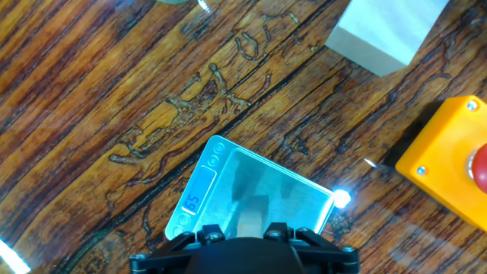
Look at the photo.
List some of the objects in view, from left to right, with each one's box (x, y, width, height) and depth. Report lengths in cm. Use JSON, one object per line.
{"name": "silver digital scale", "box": [165, 135, 169, 105], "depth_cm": 30.5}
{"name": "yellow emergency stop button", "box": [396, 96, 91, 135], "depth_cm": 24.2}

